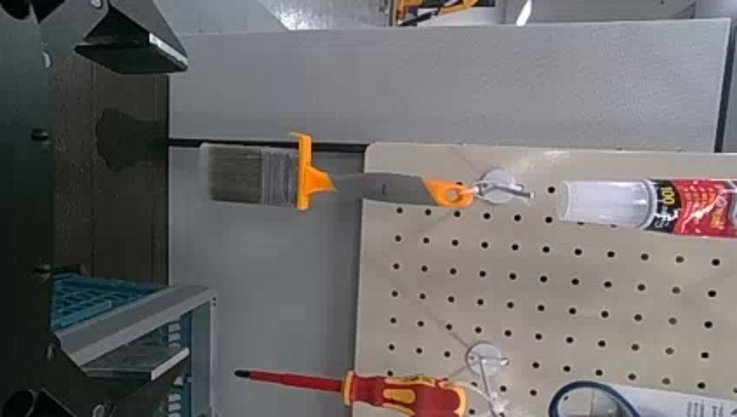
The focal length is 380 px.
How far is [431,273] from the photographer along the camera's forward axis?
0.386m

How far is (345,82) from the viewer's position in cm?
41.7

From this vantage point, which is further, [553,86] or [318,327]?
[318,327]

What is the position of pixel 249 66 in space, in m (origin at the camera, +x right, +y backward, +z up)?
(-0.141, -0.437, 0.171)

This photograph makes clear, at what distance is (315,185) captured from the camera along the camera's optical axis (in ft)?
1.032

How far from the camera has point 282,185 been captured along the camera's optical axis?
317 mm

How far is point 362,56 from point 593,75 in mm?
236

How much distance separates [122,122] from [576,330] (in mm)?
518

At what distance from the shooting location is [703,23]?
35.2cm

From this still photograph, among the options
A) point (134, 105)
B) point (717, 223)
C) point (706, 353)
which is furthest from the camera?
point (134, 105)

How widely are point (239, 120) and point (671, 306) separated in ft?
1.600

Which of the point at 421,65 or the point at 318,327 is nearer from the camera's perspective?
the point at 421,65

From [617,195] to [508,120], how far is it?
0.515 ft

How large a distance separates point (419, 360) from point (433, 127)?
247mm

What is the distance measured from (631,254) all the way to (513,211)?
0.114 m

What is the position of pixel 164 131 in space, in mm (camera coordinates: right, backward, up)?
(-254, -461, 101)

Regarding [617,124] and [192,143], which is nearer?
[617,124]

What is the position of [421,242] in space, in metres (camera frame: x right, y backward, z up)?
(0.052, -0.386, -0.030)

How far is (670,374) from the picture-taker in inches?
13.85

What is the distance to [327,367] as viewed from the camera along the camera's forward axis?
450 millimetres

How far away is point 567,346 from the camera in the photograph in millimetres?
366

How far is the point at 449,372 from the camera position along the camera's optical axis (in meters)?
0.389

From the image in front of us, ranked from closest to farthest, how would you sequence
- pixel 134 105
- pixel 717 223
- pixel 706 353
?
pixel 717 223
pixel 706 353
pixel 134 105
